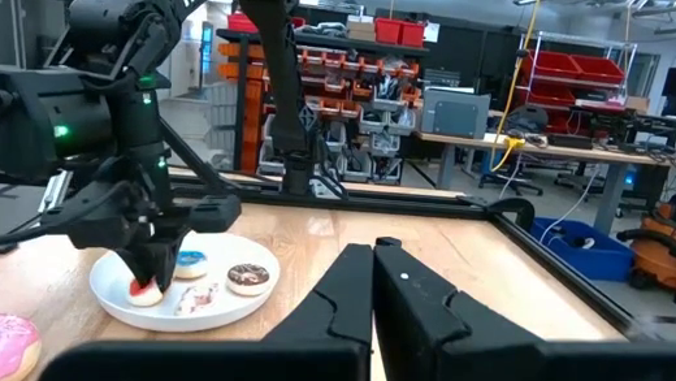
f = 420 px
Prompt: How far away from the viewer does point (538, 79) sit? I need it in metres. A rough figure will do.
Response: 3.5

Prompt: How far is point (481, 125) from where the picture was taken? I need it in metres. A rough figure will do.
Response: 2.3

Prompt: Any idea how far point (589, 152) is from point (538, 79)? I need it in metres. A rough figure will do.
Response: 1.2

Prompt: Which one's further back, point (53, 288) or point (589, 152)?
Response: point (589, 152)

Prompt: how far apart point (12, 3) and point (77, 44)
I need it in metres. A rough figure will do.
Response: 5.5

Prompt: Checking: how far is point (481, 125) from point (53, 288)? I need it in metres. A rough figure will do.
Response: 2.3

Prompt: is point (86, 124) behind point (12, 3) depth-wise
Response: No

